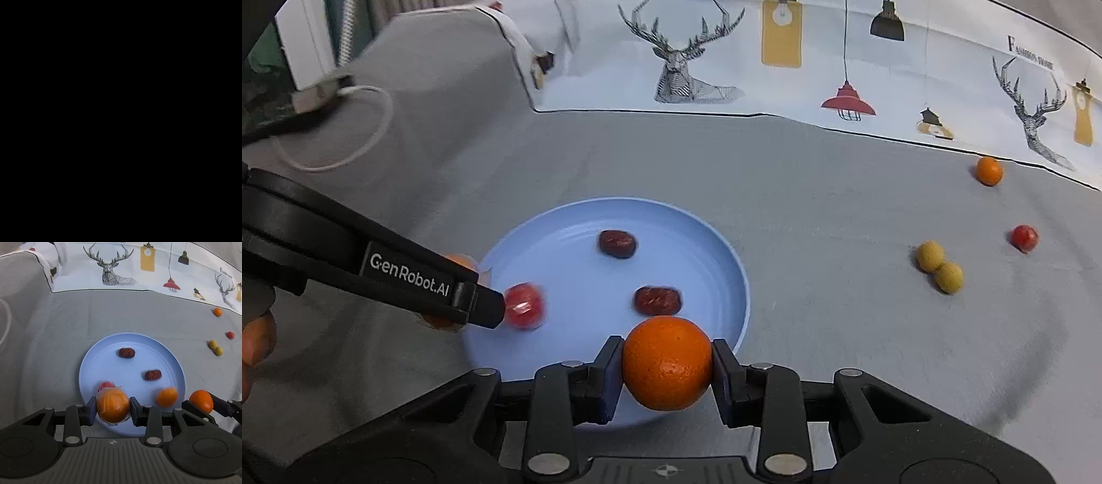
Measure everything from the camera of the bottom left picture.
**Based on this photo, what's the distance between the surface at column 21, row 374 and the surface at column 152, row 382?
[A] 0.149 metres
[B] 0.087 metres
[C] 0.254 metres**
[C]

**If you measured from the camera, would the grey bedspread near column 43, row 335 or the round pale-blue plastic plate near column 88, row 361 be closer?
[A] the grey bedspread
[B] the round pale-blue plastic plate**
[B]

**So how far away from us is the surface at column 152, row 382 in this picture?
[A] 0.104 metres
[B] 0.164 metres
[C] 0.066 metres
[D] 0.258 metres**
[D]

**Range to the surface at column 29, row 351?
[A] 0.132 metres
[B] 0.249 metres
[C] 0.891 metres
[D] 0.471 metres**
[B]

